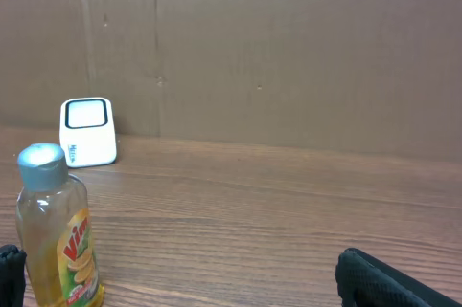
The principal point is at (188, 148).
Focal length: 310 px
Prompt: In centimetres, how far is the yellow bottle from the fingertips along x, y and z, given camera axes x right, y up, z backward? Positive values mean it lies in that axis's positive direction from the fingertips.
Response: (-9.8, -2.4, -13.0)

